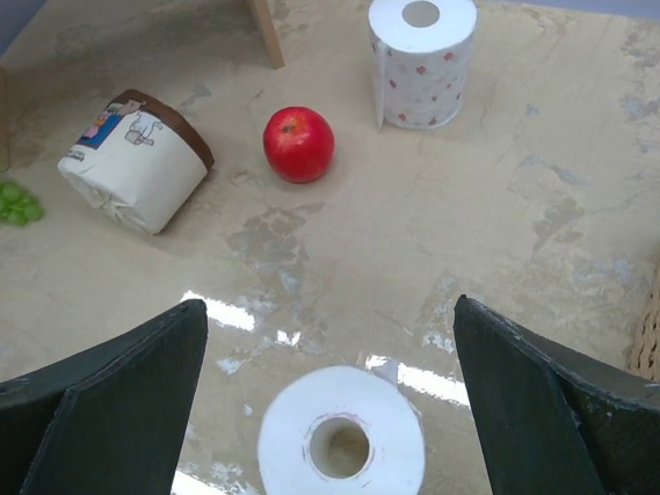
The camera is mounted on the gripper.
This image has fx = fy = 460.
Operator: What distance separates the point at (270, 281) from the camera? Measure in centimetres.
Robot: 47.8 centimetres
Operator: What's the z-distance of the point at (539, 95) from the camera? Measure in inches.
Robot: 21.1 inches
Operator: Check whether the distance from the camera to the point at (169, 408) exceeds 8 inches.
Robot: No
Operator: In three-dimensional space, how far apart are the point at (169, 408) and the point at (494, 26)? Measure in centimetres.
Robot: 63.2 centimetres
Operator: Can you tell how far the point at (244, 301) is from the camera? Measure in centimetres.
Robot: 47.2 centimetres
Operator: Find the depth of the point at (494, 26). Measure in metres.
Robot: 0.591 metres
